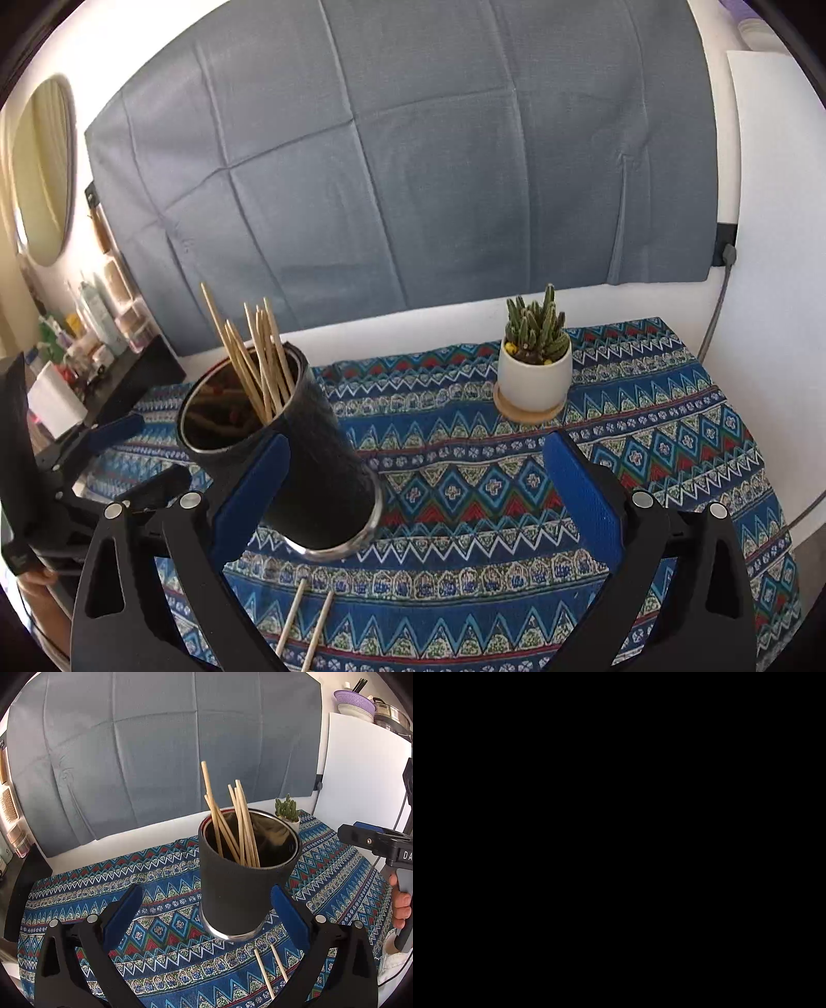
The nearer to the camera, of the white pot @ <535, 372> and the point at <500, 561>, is the point at <500, 561>.
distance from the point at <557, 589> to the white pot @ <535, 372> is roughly 7.4 inches
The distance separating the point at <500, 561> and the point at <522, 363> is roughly 6.7 inches.
